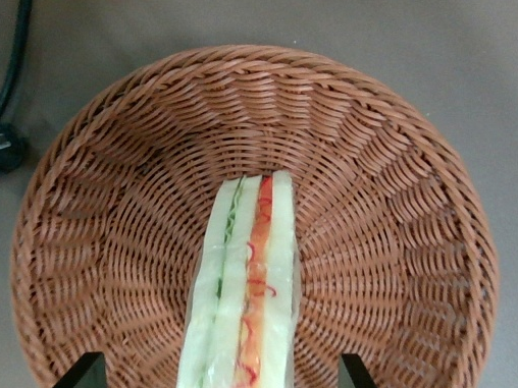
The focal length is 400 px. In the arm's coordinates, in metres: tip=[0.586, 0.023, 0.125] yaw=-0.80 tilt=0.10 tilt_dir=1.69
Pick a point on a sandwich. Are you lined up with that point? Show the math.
Sandwich: at (241, 309)
Spot straight below the gripper: (229, 345)
Error right in the picture ~ 0.003 m
Error up in the picture ~ 0.012 m
Picture right, in the arm's axes = (cos(yaw), sin(yaw)) = (cos(-0.80), sin(-0.80)) = (0.697, -0.717)
Picture up, in the arm's axes = (-sin(yaw), cos(yaw)) = (0.717, 0.697)
Move = error right * picture right + error up * picture up = 0.003 * (0.697, -0.717) + 0.012 * (0.717, 0.697) = (0.011, 0.006) m
Goal = tip + move = (0.586, 0.023) + (0.011, 0.006) = (0.597, 0.029) m
Length of the move = sqrt(0.011**2 + 0.006**2) = 0.013 m
Lined up (within 0.02 m)? 0.013 < 0.02, so yes
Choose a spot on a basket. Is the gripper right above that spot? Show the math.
Basket: at (130, 136)
Spot straight below the gripper: (229, 345)
Error right in the picture ~ -0.074 m
Error up in the picture ~ 0.105 m
Picture right, in the arm's axes = (cos(yaw), sin(yaw)) = (cos(-0.80), sin(-0.80)) = (0.697, -0.717)
Picture up, in the arm's axes = (-sin(yaw), cos(yaw)) = (0.717, 0.697)
Move = error right * picture right + error up * picture up = -0.074 * (0.697, -0.717) + 0.105 * (0.717, 0.697) = (0.024, 0.126) m
Goal = tip + move = (0.586, 0.023) + (0.024, 0.126) = (0.610, 0.149) m
Length of the move = sqrt(0.024**2 + 0.126**2) = 0.128 m
Lined up (within 0.02 m)? 0.128 >= 0.02, so no
